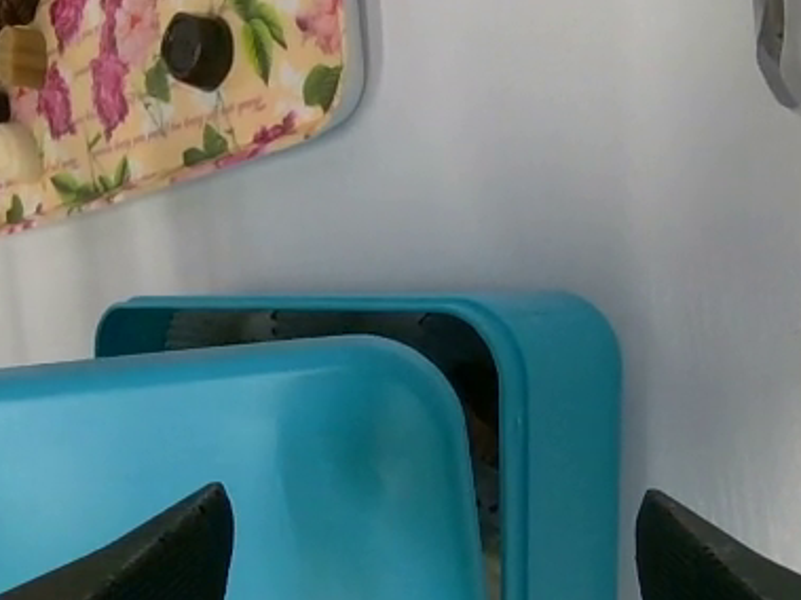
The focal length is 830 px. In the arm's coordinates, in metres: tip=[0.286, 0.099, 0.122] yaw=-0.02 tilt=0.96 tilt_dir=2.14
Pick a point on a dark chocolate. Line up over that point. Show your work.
Dark chocolate: pixel (197, 43)
Going straight down, the gripper lands at: (451, 507)
Offset right in the picture ~ -0.181 m
Offset up in the picture ~ 0.135 m
Picture right, in the arm's axes = (cos(yaw), sin(yaw)) = (cos(-0.02), sin(-0.02)) = (1.000, -0.020)
Picture up, in the arm's axes = (-sin(yaw), cos(yaw)) = (0.020, 1.000)
Move = offset right * picture right + offset up * picture up = -0.181 * (1.000, -0.020) + 0.135 * (0.020, 1.000) = (-0.178, 0.139) m
Goal = tip + move = (0.286, 0.099) + (-0.178, 0.139) = (0.108, 0.238) m
Length of the move = sqrt((-0.178)**2 + 0.139**2) = 0.226 m
Already lined up (within 0.02 m)? 0.226 >= 0.02, so no
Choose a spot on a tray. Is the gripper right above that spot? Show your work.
Tray: pixel (121, 129)
Going straight down, the gripper lands at: (451, 507)
Offset right in the picture ~ -0.257 m
Offset up in the picture ~ 0.117 m
Picture right, in the arm's axes = (cos(yaw), sin(yaw)) = (cos(-0.02), sin(-0.02)) = (1.000, -0.020)
Picture up, in the arm's axes = (-sin(yaw), cos(yaw)) = (0.020, 1.000)
Move = offset right * picture right + offset up * picture up = -0.257 * (1.000, -0.020) + 0.117 * (0.020, 1.000) = (-0.255, 0.122) m
Goal = tip + move = (0.286, 0.099) + (-0.255, 0.122) = (0.031, 0.221) m
Length of the move = sqrt((-0.255)**2 + 0.122**2) = 0.283 m
Lined up (within 0.02 m)? 0.283 >= 0.02, so no
